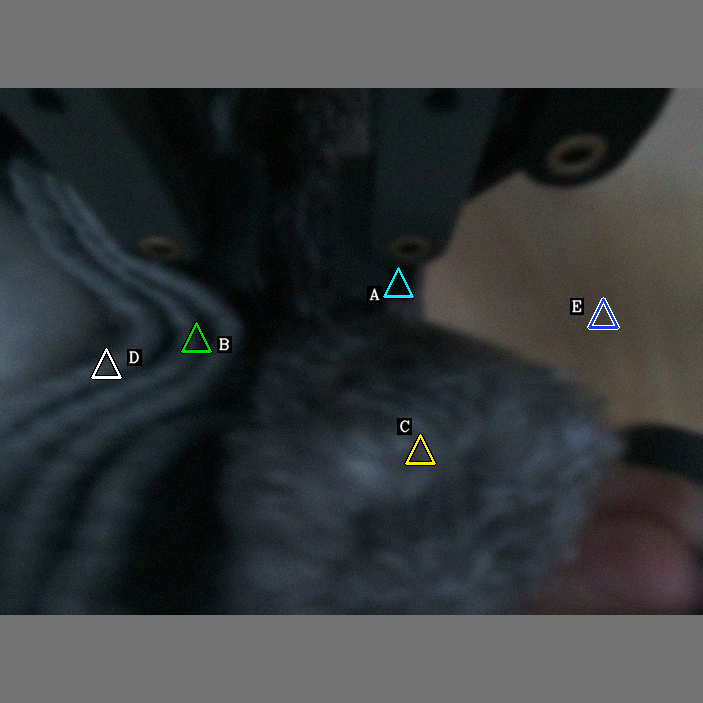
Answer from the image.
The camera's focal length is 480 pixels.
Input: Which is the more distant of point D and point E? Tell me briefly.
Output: My answer is point E.
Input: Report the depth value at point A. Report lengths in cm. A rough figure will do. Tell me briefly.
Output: Somewhere near 9 cm.
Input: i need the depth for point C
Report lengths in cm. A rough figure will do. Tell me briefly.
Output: Approximately 7 cm.
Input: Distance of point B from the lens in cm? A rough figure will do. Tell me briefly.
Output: Looks like 8 cm.
